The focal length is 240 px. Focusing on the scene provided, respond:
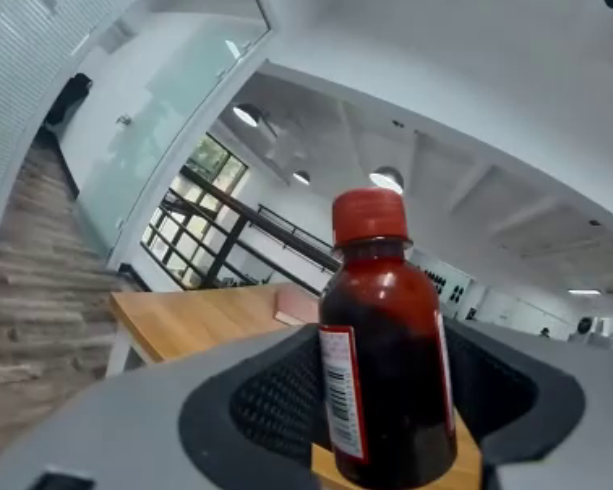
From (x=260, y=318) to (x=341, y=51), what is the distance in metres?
2.188

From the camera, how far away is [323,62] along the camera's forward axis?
5.807 ft

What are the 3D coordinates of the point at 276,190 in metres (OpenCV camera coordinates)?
(-1.026, -1.762, 8.140)

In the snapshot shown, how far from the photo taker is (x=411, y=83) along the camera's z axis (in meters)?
1.485

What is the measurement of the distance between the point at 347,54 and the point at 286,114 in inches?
168.29

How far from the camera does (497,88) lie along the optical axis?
1.243 m

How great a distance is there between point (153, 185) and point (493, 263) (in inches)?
299.21

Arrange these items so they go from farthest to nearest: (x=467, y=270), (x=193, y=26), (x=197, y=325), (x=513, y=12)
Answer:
1. (x=467, y=270)
2. (x=193, y=26)
3. (x=513, y=12)
4. (x=197, y=325)

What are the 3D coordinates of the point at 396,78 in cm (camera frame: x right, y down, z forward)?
(64.3, -129.5, 153.1)

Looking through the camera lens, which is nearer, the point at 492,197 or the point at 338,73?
the point at 338,73

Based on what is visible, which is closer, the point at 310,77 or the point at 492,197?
the point at 310,77

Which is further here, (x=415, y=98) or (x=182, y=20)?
(x=182, y=20)

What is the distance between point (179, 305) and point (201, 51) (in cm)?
241.1

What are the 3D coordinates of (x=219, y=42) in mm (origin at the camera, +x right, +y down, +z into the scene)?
(-926, -1780, 1845)

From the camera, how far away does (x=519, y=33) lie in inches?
45.42

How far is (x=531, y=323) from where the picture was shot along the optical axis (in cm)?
484.3

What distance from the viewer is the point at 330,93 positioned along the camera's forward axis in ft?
6.117

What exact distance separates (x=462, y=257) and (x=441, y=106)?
6125 mm

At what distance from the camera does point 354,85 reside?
1628 mm

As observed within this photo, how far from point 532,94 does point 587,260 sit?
508.8 cm

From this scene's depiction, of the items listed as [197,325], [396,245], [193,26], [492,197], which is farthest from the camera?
[492,197]

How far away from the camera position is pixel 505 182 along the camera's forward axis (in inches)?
138.50

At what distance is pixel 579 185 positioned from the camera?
95.5 centimetres
